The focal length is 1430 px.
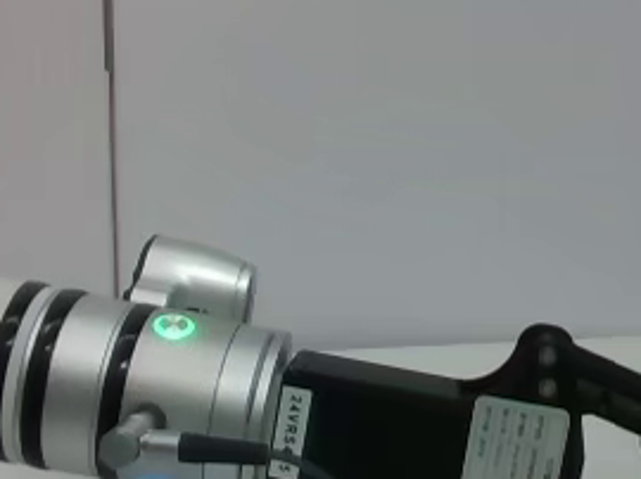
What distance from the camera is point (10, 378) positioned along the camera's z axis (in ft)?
1.444

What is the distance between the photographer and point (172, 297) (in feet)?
1.623

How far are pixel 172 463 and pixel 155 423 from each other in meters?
0.013

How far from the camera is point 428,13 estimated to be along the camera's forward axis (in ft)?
2.934

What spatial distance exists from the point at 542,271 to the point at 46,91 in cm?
32.9

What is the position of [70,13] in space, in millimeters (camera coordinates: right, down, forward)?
(-138, -125, 841)

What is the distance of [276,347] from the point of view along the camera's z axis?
453 millimetres

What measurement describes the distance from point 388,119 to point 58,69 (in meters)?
0.196

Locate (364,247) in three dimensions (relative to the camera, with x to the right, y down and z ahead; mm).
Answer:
(27, 5, 905)

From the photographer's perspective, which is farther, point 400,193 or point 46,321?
point 400,193

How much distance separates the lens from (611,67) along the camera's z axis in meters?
0.931

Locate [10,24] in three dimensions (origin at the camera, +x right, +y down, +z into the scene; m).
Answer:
(-0.169, -0.117, 0.834)

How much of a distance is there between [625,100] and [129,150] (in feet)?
1.053

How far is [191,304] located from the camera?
49.7 cm

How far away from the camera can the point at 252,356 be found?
447mm

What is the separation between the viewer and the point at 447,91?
2.966 feet

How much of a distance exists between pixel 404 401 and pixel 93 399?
9.3 cm

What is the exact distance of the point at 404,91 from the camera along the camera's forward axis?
0.897 metres

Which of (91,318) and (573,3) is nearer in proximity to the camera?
(91,318)

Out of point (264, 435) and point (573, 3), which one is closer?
point (264, 435)

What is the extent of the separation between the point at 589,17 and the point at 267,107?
0.716ft
